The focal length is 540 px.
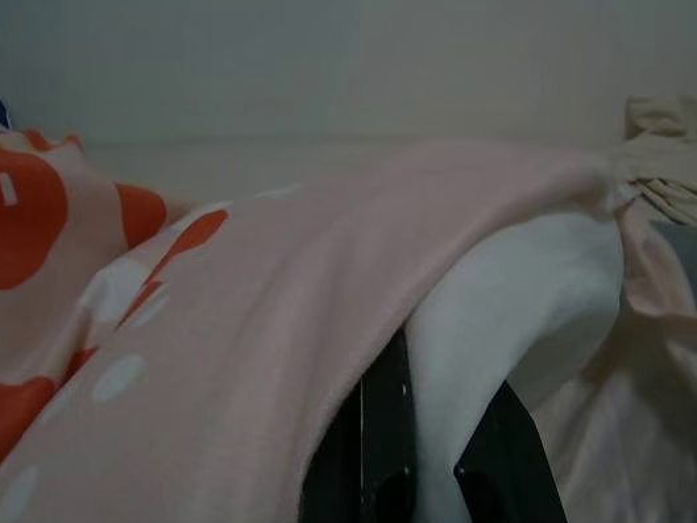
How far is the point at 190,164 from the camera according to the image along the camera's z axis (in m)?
0.897

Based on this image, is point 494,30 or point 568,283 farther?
point 494,30

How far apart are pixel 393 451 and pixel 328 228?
0.044 meters

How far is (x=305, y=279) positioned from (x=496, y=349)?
0.030 metres

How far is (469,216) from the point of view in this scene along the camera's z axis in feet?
0.299

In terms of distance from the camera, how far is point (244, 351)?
0.077m

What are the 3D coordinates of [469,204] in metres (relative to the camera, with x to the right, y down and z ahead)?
(0.022, -0.010, 0.095)

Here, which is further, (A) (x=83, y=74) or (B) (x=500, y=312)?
(A) (x=83, y=74)

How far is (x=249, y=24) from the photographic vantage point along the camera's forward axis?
884 millimetres

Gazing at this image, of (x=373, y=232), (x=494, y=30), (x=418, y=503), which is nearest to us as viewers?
(x=418, y=503)

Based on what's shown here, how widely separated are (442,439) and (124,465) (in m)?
0.045

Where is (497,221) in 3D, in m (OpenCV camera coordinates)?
(0.026, -0.007, 0.093)

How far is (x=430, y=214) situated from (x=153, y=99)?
3.192 feet

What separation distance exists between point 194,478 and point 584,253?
83 millimetres

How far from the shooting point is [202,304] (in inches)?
3.83

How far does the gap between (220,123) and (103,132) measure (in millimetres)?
222

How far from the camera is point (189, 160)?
909mm

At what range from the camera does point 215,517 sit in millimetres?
64

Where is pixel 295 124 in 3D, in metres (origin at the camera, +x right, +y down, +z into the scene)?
(-0.097, -0.249, 0.972)

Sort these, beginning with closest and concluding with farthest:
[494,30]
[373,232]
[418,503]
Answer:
[418,503] → [373,232] → [494,30]

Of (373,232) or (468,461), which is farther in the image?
(373,232)

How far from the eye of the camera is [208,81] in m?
0.932

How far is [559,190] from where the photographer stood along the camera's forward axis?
0.107m
